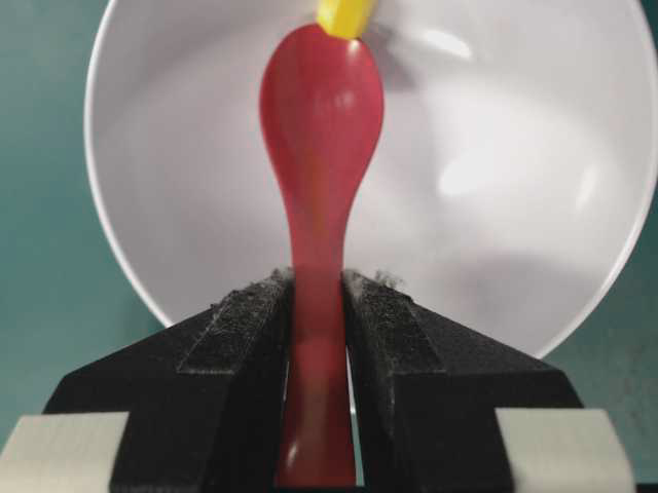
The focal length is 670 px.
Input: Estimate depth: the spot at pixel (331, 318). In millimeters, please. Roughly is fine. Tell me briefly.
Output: From where the picture was taken, the spot at pixel (331, 318) is about 161mm away.
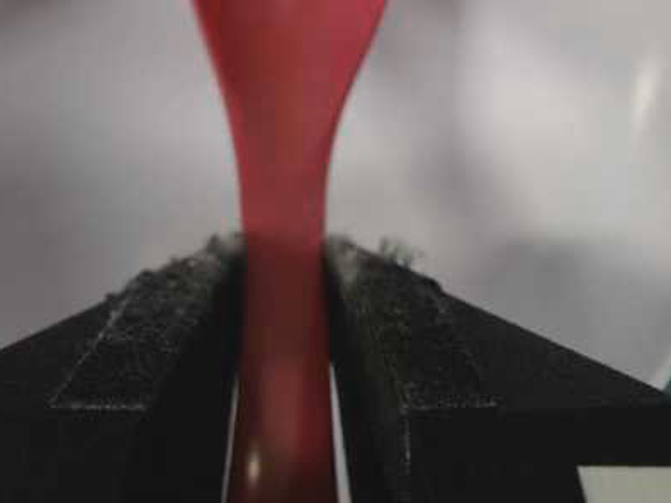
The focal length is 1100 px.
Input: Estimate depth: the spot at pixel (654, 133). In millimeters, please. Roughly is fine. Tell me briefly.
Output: From where the picture was taken, the spot at pixel (654, 133) is about 190mm away.
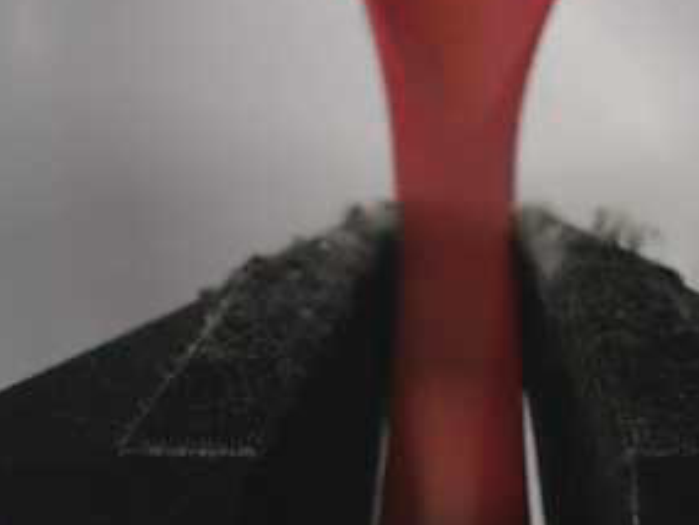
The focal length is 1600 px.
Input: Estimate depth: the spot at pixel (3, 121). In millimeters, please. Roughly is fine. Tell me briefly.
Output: From where the picture was taken, the spot at pixel (3, 121) is about 223mm away.
